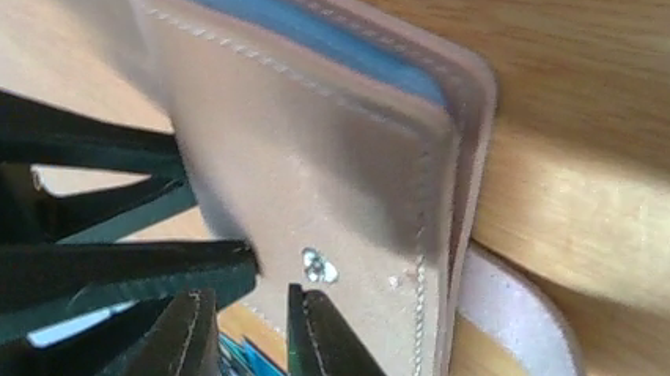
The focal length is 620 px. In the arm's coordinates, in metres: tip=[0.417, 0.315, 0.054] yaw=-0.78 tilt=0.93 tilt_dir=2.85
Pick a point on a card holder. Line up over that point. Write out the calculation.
Card holder: at (334, 121)
Spot straight below the gripper: (350, 240)
Error right in the image: about -0.007 m
Error up in the image: about 0.025 m
Image right, in the arm's axes = (cos(yaw), sin(yaw)) = (cos(-0.78), sin(-0.78)) = (0.711, -0.703)
Image up, in the arm's axes = (-sin(yaw), cos(yaw)) = (0.703, 0.711)
Move = error right * image right + error up * image up = -0.007 * (0.711, -0.703) + 0.025 * (0.703, 0.711) = (0.013, 0.023) m
Goal = tip + move = (0.417, 0.315) + (0.013, 0.023) = (0.430, 0.338) m
Distance to move = sqrt(0.013^2 + 0.023^2) = 0.026 m
Lined up to begin with (within 0.02 m)? 0.026 >= 0.02, so no
